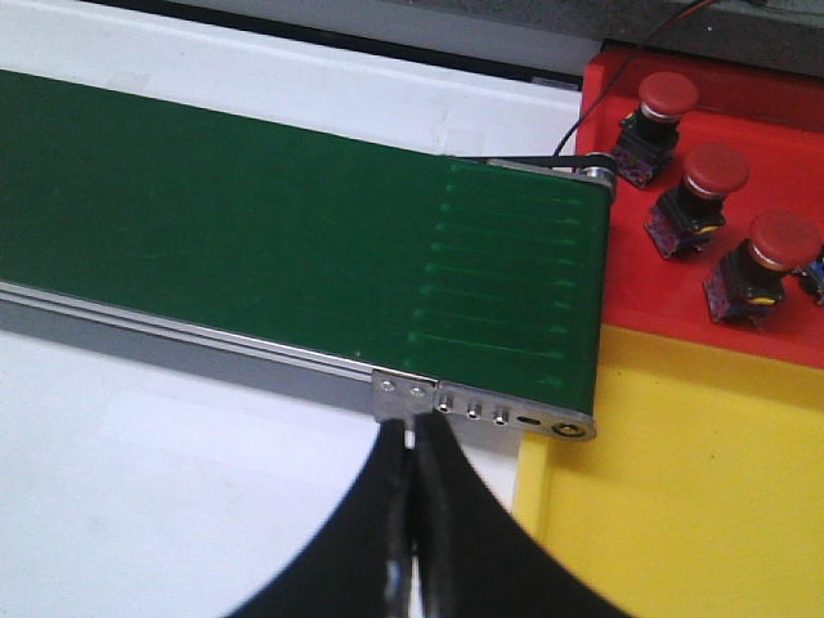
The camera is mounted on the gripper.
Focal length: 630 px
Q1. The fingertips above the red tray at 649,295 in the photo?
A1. No.

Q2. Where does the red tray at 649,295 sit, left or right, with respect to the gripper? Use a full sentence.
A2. To center on the red tray at 649,295, the arm must translate right.

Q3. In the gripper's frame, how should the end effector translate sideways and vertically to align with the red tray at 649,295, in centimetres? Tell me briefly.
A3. The gripper should go 15.5 cm right and 7.9 cm down.

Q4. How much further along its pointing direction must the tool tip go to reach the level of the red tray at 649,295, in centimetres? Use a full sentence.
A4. The red tray at 649,295 lies ahead of the gripper tips, along the gripper axis, by 30.0 cm.

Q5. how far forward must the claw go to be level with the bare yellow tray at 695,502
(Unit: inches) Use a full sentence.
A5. The bare yellow tray at 695,502 lies ahead of the gripper tips, along the gripper axis, by 7.6 in.

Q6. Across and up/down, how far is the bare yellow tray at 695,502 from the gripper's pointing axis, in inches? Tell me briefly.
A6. You'd move 6.1 in right and 6.3 in down.

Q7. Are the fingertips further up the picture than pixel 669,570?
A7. Yes.

